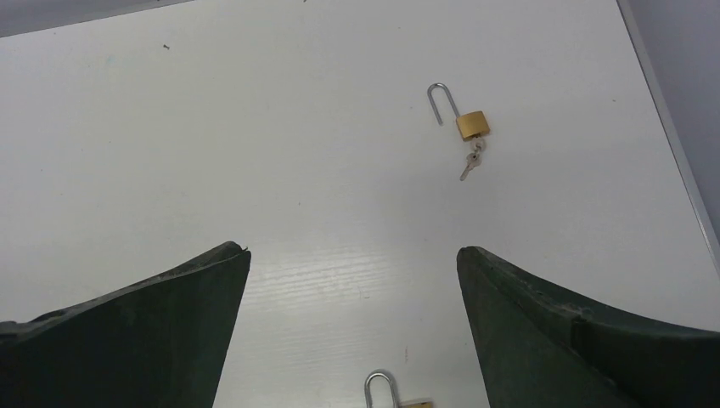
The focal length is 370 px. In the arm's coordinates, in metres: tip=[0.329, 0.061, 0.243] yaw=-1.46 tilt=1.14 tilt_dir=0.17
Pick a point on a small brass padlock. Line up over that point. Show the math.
Small brass padlock: at (473, 127)
Going straight down, the gripper lands at: (386, 280)
Offset right in the image ≈ 0.099 m
Offset up in the image ≈ 0.165 m
Image right, in the arm's axes = (cos(yaw), sin(yaw)) = (cos(-1.46), sin(-1.46)) = (0.111, -0.994)
Image up, in the arm's axes = (-sin(yaw), cos(yaw)) = (0.994, 0.111)
Move = offset right × image right + offset up × image up = 0.099 × (0.111, -0.994) + 0.165 × (0.994, 0.111) = (0.175, -0.080) m
Target = tip + move = (0.329, 0.061) + (0.175, -0.080) = (0.504, -0.019) m
Length of the move = √(0.175² + (-0.080)²) = 0.192 m
Lined up before the move (within 0.02 m)? 0.192 ≥ 0.02, so no
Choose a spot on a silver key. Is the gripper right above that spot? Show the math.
Silver key: at (473, 157)
Going straight down, the gripper lands at: (386, 280)
Offset right in the image ≈ 0.097 m
Offset up in the image ≈ 0.132 m
Image right, in the arm's axes = (cos(yaw), sin(yaw)) = (cos(-1.46), sin(-1.46)) = (0.111, -0.994)
Image up, in the arm's axes = (-sin(yaw), cos(yaw)) = (0.994, 0.111)
Move = offset right × image right + offset up × image up = 0.097 × (0.111, -0.994) + 0.132 × (0.994, 0.111) = (0.142, -0.082) m
Target = tip + move = (0.329, 0.061) + (0.142, -0.082) = (0.471, -0.021) m
Length of the move = √(0.142² + (-0.082)²) = 0.164 m
Lined up (within 0.02 m)? 0.164 ≥ 0.02, so no
